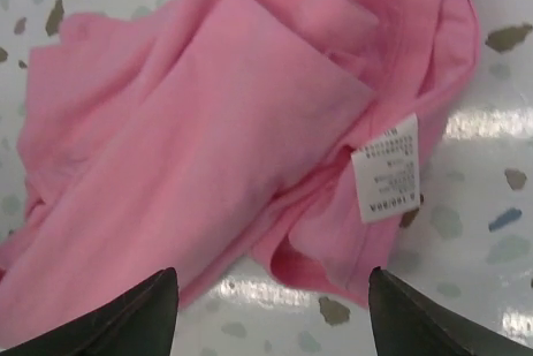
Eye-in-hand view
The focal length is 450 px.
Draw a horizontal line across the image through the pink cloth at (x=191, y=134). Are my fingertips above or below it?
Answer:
Below.
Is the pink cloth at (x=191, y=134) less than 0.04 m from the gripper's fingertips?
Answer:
No.
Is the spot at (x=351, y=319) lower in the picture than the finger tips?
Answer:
Yes.
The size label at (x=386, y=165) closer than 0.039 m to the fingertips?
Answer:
No.
